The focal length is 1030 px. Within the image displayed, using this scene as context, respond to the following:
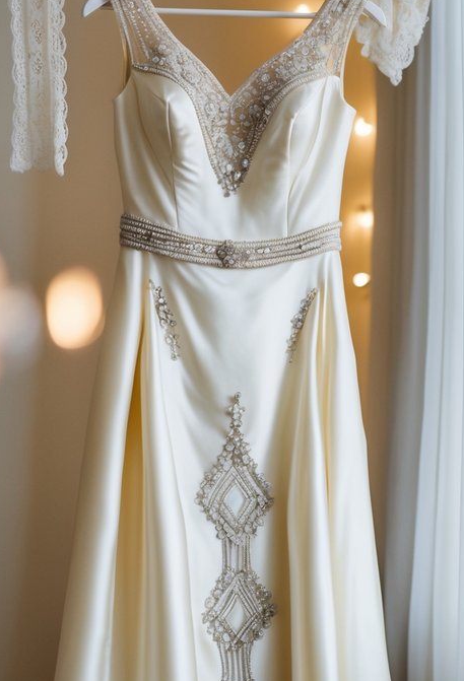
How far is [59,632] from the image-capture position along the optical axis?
2552 mm

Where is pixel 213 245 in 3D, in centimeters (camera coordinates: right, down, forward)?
(-3, -16, 172)

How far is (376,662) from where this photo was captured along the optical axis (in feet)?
5.51

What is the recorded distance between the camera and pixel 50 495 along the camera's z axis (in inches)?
99.8

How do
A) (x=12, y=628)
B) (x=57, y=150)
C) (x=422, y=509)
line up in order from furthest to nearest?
1. (x=12, y=628)
2. (x=422, y=509)
3. (x=57, y=150)

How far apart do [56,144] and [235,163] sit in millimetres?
308

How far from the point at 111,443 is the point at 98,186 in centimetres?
104

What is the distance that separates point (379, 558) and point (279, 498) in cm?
76

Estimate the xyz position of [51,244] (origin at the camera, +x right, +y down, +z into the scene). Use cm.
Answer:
(-45, -24, 254)

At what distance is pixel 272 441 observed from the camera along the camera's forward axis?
1.74 meters

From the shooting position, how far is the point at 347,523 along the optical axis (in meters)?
1.69

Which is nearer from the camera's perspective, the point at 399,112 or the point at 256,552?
the point at 256,552

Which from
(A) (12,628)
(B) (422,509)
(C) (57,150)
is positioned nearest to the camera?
(C) (57,150)

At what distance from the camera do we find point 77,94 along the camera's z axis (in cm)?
252

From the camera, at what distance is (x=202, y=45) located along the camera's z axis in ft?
8.29

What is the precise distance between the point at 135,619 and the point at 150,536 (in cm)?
15

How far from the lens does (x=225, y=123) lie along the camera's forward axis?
1763mm

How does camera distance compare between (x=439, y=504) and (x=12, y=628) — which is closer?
(x=439, y=504)

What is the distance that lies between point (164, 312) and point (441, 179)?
608mm

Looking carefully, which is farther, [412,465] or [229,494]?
[412,465]

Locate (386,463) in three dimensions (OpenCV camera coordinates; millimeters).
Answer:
(329, 262, 2185)

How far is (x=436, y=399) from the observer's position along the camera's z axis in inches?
76.0

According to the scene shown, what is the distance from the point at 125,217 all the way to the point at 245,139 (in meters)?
0.25
